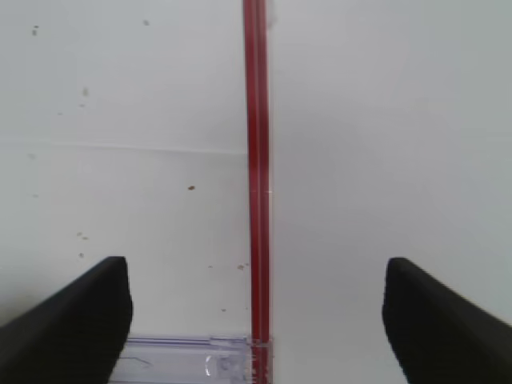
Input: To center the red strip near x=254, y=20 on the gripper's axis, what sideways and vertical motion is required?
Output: Go 0.001 meters left and 0.076 meters up.
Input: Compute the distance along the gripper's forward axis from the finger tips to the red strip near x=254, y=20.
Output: Around 0.093 meters to go.
